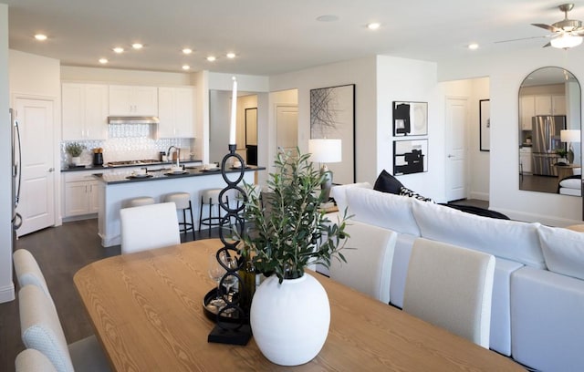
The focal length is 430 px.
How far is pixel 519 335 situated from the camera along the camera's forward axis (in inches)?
98.3

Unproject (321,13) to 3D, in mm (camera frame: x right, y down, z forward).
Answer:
(309, -1803, 4441)

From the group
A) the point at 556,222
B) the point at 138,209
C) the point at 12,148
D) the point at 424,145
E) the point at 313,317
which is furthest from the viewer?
the point at 424,145

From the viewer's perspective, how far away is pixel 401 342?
4.91 ft

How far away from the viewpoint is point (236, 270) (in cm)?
154

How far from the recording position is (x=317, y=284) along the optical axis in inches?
54.0

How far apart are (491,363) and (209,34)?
5027mm

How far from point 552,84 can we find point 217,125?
746 centimetres

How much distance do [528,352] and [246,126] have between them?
9.47 metres

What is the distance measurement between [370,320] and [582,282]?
4.67 feet

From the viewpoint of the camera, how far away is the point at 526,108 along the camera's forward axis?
6801 mm

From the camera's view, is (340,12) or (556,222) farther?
(556,222)

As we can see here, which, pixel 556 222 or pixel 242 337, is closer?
pixel 242 337

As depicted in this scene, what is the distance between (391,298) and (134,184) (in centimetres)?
393

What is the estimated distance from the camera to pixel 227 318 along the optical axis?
1595 mm

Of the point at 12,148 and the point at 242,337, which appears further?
the point at 12,148

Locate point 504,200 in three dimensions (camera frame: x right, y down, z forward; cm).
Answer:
(362, 24, 727)

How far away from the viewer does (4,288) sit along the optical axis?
387 centimetres

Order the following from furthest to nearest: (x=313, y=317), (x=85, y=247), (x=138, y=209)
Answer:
(x=85, y=247)
(x=138, y=209)
(x=313, y=317)

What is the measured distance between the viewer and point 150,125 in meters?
8.38

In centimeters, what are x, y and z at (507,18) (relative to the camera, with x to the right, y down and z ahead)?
(245, -190, 483)

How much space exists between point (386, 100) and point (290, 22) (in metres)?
2.73

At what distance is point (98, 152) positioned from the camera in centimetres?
759
